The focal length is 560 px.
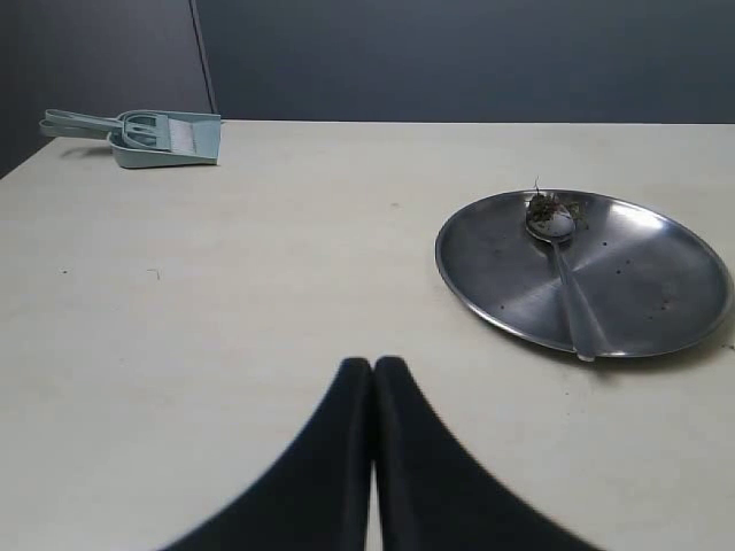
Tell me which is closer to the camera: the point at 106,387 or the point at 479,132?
the point at 106,387

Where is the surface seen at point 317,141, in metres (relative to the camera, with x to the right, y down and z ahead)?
(-0.055, -0.123, 0.643)

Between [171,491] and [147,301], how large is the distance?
0.162 meters

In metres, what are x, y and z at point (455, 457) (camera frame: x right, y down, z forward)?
(0.012, 0.029, 0.079)

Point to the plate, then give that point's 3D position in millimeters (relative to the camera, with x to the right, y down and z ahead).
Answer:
(655,276), at (208, 19, 411)

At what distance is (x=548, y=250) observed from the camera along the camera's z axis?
44.8 cm

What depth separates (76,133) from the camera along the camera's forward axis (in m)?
0.604

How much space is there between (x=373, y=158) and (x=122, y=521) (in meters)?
0.419

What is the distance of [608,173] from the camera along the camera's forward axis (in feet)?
1.841

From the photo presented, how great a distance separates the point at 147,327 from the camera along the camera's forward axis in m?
0.389

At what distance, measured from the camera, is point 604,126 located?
653mm

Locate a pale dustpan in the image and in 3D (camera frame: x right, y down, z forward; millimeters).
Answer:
[161,136], at (-224, -126, 625)

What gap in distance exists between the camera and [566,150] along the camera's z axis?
0.605 meters

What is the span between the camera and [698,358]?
354mm

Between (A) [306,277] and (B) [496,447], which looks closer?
(B) [496,447]

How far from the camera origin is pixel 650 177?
21.74 inches

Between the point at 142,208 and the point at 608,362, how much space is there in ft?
1.342

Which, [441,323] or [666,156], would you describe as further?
[666,156]

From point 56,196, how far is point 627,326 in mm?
508
